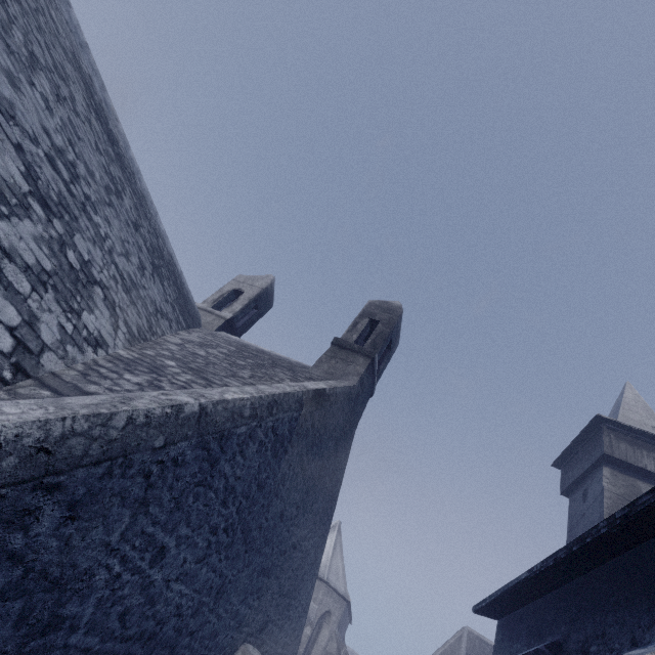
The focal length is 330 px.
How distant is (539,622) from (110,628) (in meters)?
8.72

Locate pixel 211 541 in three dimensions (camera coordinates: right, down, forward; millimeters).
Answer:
(-1407, 2597, 3967)

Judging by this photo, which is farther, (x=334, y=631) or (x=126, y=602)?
(x=334, y=631)

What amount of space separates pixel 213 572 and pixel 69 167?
5.88 m

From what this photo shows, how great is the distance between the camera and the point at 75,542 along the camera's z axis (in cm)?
221

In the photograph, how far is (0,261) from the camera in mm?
2912

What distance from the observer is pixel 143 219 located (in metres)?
7.78

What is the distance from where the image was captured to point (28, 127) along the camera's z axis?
3.84 metres

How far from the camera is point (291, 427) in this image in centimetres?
505

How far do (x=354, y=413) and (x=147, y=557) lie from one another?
6208 millimetres

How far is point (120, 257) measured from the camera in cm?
564

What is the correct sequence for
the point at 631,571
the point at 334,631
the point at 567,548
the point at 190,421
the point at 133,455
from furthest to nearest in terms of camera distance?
the point at 334,631 → the point at 567,548 → the point at 631,571 → the point at 190,421 → the point at 133,455

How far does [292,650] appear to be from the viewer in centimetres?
912

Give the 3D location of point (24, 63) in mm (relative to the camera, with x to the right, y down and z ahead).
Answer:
(-3789, -3291, 4090)

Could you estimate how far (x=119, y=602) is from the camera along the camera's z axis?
284cm

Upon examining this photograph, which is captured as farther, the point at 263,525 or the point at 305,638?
the point at 305,638

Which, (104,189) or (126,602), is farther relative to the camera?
(104,189)

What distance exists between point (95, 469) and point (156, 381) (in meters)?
1.90

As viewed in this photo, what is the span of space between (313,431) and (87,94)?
25.5 feet

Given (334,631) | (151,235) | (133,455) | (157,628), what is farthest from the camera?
(334,631)

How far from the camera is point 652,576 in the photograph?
4.42 m

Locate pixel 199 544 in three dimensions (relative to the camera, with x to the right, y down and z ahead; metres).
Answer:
(-1.46, 2.47, 3.73)

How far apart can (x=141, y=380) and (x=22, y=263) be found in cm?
161
